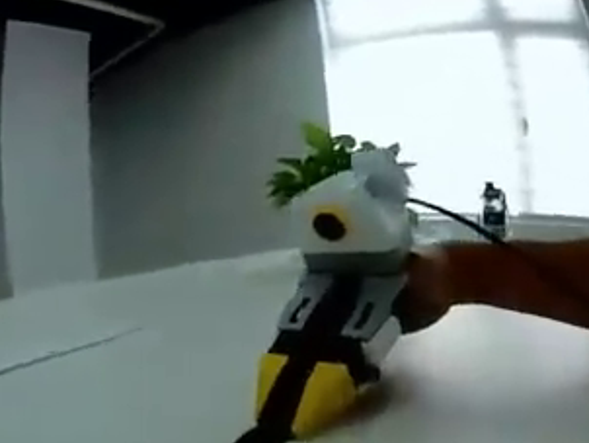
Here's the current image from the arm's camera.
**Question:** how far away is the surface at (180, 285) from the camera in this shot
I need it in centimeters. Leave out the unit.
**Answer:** 77.1

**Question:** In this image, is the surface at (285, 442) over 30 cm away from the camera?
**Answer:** Nope

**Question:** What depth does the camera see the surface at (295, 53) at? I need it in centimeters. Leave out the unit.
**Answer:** 263.4

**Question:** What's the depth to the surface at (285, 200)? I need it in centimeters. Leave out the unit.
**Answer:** 107.6

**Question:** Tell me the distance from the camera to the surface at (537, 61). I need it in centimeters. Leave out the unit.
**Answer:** 196.2

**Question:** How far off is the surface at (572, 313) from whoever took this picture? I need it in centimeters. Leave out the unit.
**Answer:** 27.0

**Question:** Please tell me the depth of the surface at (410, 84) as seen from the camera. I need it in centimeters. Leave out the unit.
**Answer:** 235.1

